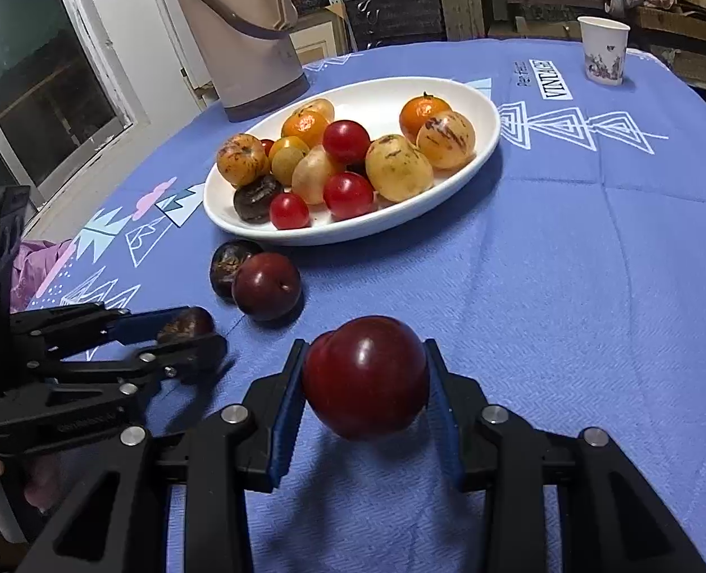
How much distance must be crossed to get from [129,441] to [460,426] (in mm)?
80

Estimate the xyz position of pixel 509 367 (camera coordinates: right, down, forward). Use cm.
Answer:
(7.2, 3.8, 14.4)

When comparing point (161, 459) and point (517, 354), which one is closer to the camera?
point (161, 459)

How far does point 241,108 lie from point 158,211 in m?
0.242

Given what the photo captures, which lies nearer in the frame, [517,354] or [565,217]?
[517,354]

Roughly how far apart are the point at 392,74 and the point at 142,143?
127.2 cm

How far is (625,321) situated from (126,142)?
1616 millimetres

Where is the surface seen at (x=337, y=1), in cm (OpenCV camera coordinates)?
(-7.7, -118.4, 108.1)

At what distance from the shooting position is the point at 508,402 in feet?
0.442

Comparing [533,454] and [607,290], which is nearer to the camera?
[533,454]

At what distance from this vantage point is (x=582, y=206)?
188mm

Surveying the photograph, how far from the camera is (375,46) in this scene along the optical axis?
1.212 meters

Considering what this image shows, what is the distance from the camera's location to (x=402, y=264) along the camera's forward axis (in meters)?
0.205

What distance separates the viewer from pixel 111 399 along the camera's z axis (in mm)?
103

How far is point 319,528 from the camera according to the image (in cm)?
12.1

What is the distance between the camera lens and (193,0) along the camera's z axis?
0.342 meters

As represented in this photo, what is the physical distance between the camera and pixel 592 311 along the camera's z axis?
0.475 ft
